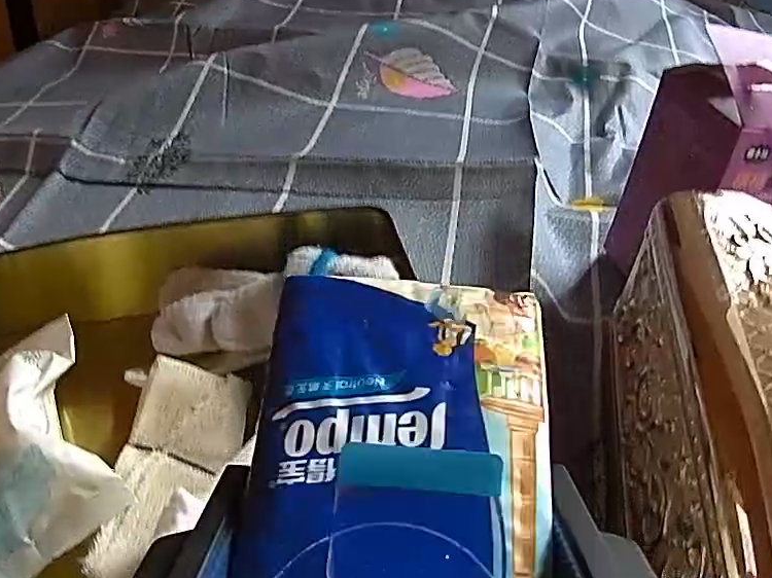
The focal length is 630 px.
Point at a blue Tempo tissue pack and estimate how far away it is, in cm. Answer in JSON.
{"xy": [392, 541], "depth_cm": 9.4}
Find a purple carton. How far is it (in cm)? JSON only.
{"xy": [758, 122], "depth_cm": 23.9}
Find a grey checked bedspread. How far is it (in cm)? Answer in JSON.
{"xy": [460, 76], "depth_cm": 52.3}
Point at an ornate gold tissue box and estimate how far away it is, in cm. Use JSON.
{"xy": [764, 494], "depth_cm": 13.4}
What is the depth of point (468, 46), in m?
0.524
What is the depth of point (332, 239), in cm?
29.6
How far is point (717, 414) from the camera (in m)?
0.159
